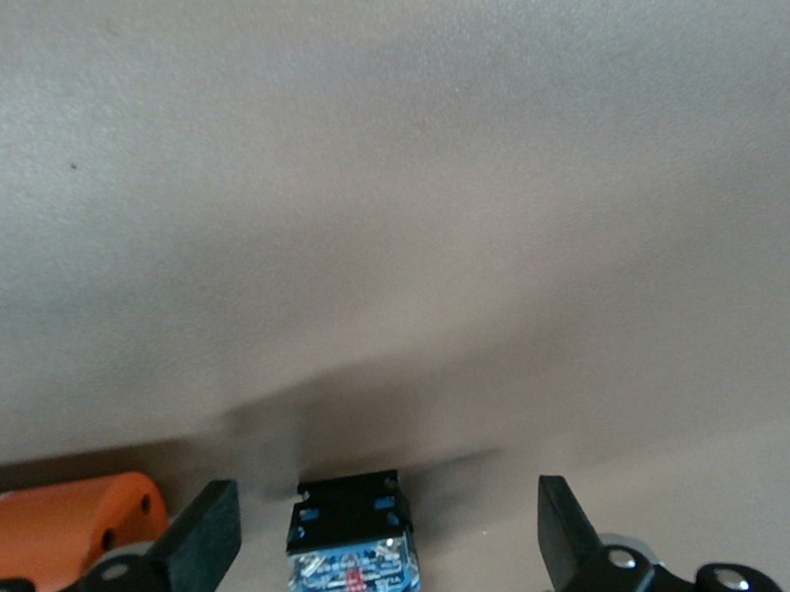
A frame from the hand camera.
To bring the tool in line with the orange cylinder seen at (59,527), nudge it left.
